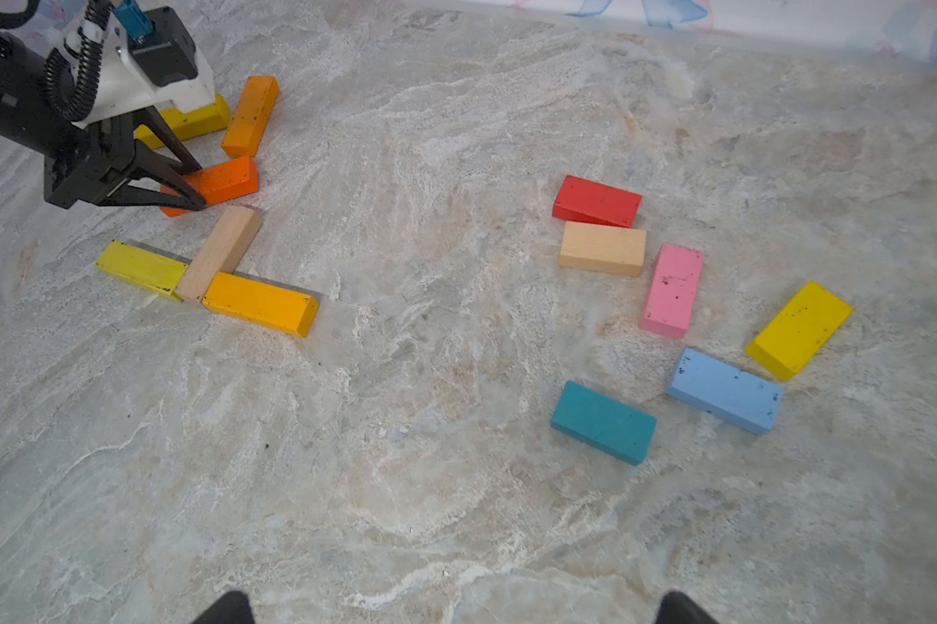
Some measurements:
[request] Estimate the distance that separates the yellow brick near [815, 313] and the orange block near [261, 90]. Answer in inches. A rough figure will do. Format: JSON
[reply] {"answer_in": 20}
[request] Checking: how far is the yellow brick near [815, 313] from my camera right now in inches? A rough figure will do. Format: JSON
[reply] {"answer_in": 11}
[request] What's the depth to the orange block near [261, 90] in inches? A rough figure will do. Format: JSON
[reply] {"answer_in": 17}
